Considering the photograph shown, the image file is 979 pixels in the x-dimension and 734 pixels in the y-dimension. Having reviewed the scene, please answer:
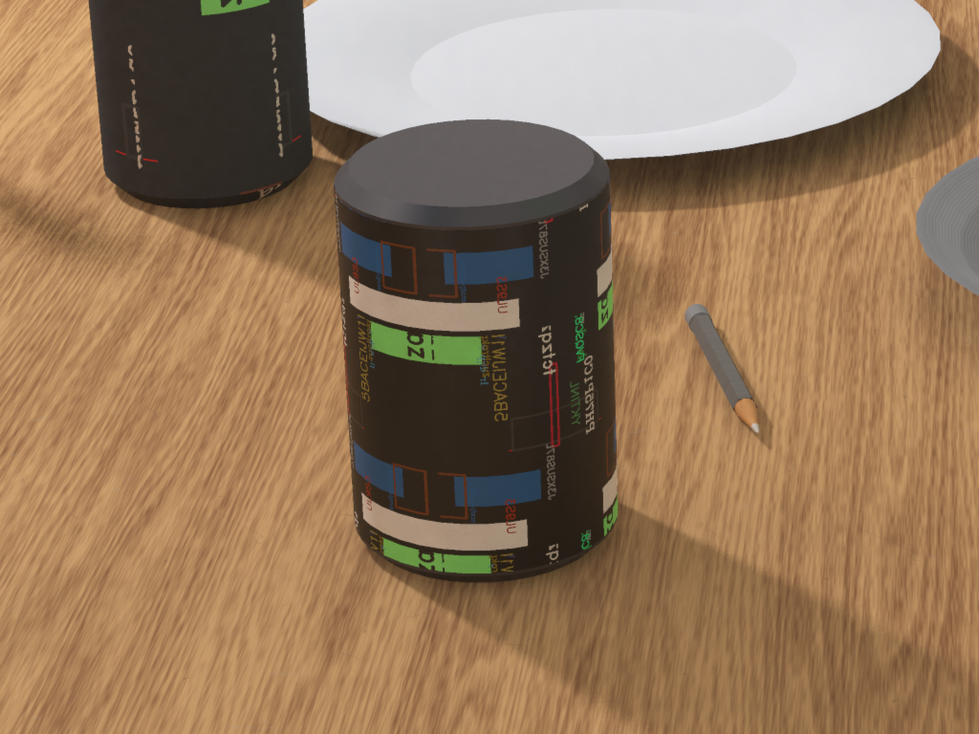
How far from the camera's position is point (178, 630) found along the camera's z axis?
0.878 metres

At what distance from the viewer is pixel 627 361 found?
102.5cm

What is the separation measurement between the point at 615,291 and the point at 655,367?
0.205 feet

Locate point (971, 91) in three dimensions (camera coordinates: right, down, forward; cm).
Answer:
(18.2, -10.4, 123.9)

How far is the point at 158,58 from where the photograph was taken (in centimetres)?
113.1

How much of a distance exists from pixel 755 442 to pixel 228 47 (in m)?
0.268

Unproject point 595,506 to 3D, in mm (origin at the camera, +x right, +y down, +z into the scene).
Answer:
(29, 38, 899)

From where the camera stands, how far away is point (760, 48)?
1.282 meters

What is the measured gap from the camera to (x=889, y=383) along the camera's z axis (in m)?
1.003

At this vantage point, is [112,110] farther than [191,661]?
Yes

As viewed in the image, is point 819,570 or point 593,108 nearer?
point 819,570

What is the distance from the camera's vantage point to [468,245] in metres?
0.850

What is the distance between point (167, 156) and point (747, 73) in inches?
9.47

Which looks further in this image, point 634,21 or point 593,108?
point 634,21

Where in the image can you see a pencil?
(722, 365)

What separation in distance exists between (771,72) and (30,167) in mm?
283

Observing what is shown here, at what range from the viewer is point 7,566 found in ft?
3.003

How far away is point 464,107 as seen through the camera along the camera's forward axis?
4.043 feet
